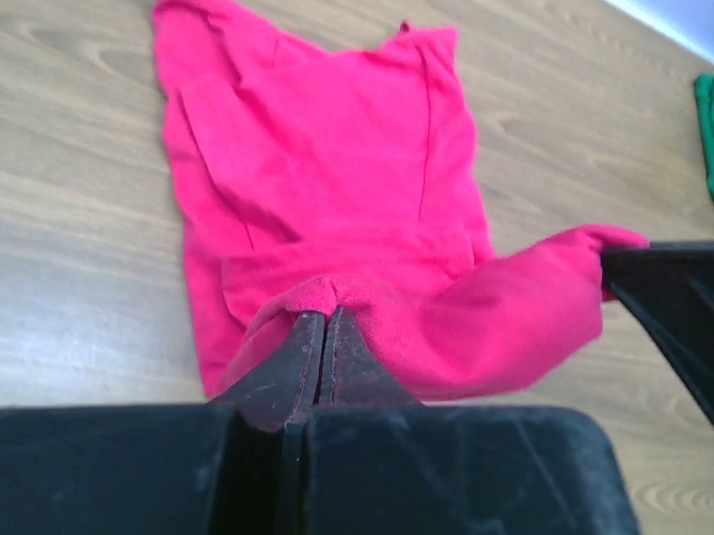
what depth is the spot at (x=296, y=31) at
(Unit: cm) About 34.4 centimeters
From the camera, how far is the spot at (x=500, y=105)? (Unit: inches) About 16.2 inches
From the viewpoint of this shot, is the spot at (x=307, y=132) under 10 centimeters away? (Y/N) N
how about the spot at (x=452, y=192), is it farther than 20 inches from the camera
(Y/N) N
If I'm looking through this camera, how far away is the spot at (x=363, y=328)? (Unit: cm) About 14.5 centimeters
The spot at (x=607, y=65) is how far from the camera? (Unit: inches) About 19.7 inches
